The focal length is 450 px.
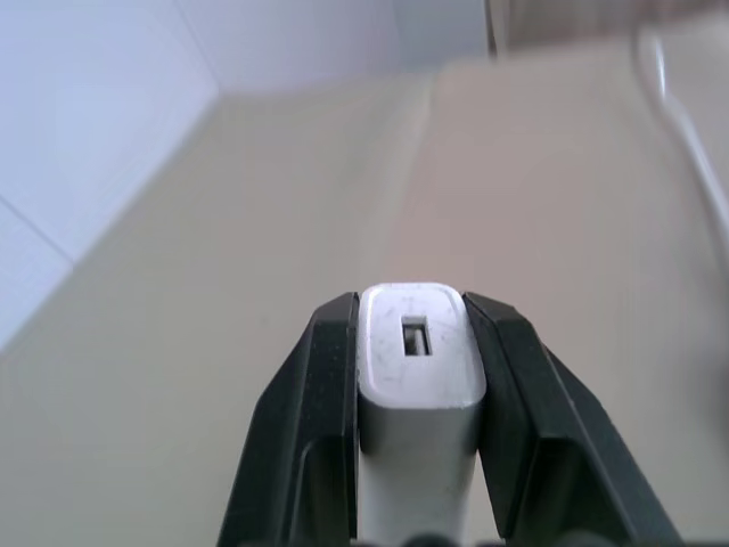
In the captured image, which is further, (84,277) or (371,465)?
(84,277)

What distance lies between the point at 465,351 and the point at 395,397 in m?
0.016

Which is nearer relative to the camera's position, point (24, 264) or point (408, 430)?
point (408, 430)

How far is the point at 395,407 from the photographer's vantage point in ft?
0.230

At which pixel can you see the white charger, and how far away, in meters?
(417, 372), 0.075 meters

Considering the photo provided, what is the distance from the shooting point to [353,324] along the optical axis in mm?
81

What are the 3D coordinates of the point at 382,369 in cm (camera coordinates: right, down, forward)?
(0.3, 1.6, 7.6)

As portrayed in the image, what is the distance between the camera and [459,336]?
0.268ft

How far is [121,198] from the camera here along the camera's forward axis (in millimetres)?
587

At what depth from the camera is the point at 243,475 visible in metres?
0.058

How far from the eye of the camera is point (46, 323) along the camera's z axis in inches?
19.09

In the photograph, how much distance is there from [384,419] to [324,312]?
2.3cm

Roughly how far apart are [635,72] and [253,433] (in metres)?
0.573

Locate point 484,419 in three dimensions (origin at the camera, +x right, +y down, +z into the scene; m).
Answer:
(0.020, 0.024, 0.074)

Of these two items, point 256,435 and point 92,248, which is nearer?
point 256,435

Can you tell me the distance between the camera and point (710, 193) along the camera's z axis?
34.6 centimetres

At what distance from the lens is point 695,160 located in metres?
0.372

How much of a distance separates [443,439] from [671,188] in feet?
1.257
